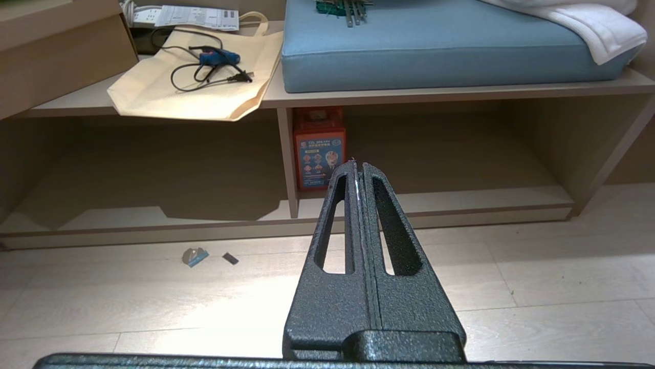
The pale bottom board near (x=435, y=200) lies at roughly 93.8 cm from the camera.
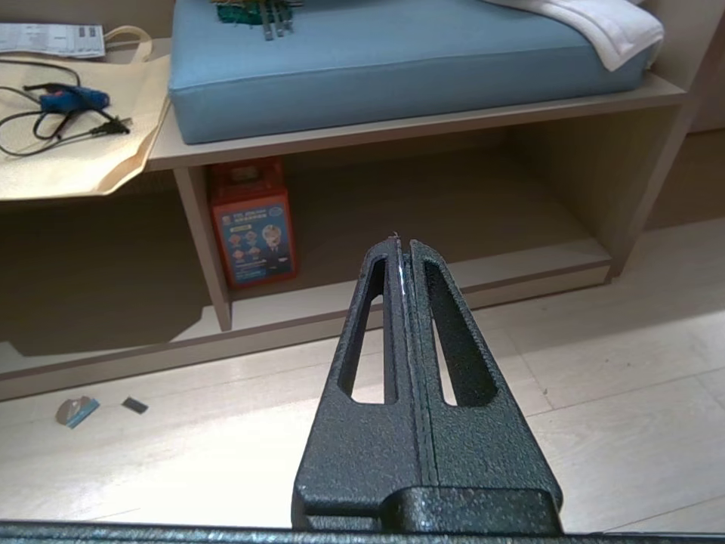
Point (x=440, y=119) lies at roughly 71.9 cm from the camera.
